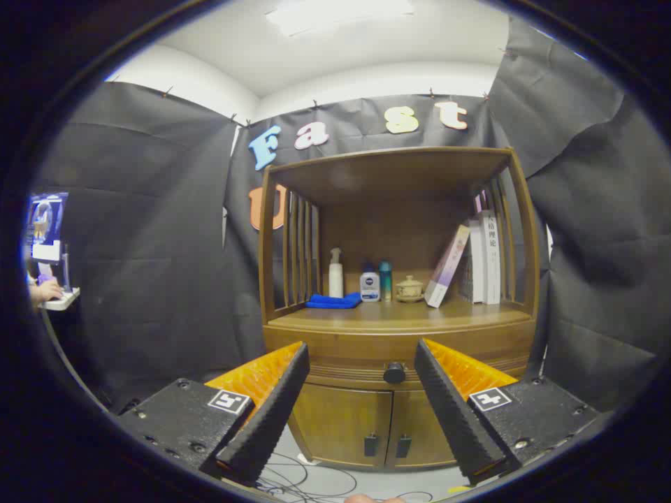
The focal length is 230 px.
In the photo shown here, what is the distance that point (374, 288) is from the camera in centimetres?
73.4

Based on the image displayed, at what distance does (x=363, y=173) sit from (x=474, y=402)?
58.3 centimetres

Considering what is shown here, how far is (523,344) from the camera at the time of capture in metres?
0.28

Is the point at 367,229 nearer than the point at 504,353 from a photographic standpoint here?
No

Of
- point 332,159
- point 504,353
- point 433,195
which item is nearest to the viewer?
point 504,353

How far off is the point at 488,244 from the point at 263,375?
0.56 metres

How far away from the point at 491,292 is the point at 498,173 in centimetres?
35.9

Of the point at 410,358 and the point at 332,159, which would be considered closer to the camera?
the point at 410,358

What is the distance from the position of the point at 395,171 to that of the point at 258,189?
0.90 metres

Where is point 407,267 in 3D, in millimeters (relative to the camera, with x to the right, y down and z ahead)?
(242, 63, 741)

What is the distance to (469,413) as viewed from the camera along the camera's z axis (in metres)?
0.05

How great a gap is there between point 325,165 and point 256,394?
532mm

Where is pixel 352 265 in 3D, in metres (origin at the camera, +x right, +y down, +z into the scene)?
(0.060, 0.058, 0.810)

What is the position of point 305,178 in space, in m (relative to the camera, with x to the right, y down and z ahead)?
(-0.085, -0.224, 0.582)

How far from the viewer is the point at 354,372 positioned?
384 mm

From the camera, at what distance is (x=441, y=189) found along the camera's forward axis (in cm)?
62.4

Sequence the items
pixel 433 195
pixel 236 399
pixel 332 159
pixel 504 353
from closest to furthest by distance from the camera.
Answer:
pixel 236 399
pixel 504 353
pixel 332 159
pixel 433 195

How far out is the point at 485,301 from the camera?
469mm

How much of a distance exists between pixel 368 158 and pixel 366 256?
0.41 meters

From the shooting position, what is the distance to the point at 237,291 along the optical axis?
4.056 feet

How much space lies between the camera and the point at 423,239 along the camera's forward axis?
0.73 m

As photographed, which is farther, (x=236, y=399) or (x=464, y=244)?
(x=464, y=244)

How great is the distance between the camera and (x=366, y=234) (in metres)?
0.80
